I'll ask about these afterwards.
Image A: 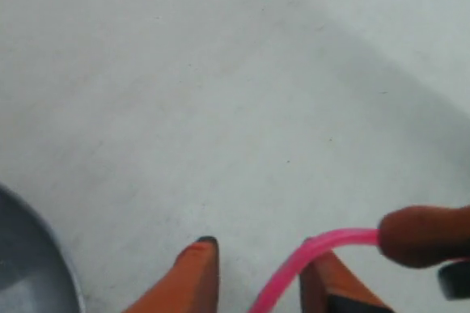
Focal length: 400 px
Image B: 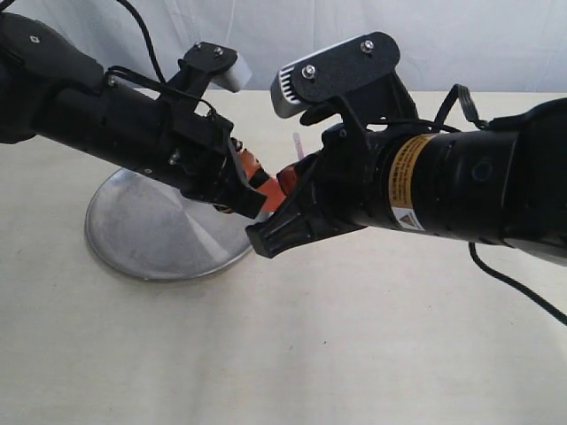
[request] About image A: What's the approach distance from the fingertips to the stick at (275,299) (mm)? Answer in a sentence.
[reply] In the gripper's forward direction, the gap from the tips to the stick at (275,299) measures 115 mm.
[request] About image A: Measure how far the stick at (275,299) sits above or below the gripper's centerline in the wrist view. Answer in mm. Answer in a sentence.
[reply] For the arm to point straight at the stick at (275,299), its up/down shift in the gripper's own frame is 109 mm down.
